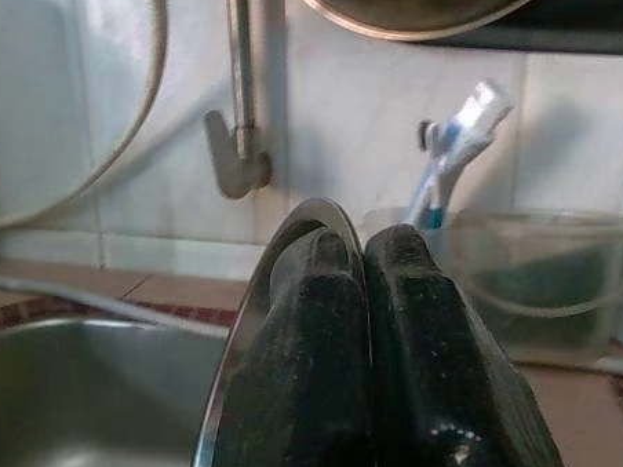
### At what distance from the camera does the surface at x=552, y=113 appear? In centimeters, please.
42.1 cm

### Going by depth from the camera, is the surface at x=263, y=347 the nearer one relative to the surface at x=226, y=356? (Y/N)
Y

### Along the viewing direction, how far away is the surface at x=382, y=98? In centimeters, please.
44.4 cm

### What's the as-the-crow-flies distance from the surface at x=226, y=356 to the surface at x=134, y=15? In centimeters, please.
36.5 cm

